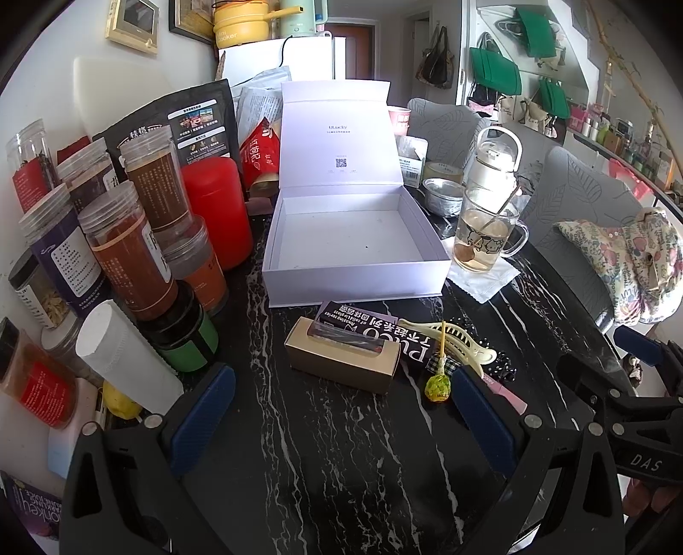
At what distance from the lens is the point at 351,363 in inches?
8.54

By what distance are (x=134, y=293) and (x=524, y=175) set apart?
238.2 centimetres

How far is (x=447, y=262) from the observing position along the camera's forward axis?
291 mm

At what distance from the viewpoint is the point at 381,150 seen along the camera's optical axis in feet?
1.463

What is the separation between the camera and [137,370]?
16.6 cm

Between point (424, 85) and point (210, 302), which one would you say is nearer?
point (210, 302)

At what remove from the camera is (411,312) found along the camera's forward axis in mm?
312

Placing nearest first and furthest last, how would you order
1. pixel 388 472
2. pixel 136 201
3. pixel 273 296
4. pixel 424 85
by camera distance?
pixel 136 201, pixel 388 472, pixel 273 296, pixel 424 85

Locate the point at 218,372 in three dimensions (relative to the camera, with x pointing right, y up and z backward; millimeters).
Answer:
(-49, -34, -94)

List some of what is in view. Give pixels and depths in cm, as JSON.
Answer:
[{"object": "black marble table", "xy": [342, 470], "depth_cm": 18.8}, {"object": "white gift box", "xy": [354, 239], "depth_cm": 40.9}, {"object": "gold carton", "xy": [344, 361], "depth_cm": 21.8}, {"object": "red canister", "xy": [216, 214], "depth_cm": 29.7}, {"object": "green-wrapped lollipop", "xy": [434, 387], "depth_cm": 21.9}]

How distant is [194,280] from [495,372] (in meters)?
0.340

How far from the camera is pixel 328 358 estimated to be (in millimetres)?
221

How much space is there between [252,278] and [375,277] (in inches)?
6.85

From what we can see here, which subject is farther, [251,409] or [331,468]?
[251,409]

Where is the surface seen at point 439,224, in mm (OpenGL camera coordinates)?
(185, 122, -457)

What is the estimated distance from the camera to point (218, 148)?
1.154 ft

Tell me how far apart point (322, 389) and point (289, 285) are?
0.397 ft

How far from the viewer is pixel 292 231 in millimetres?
427
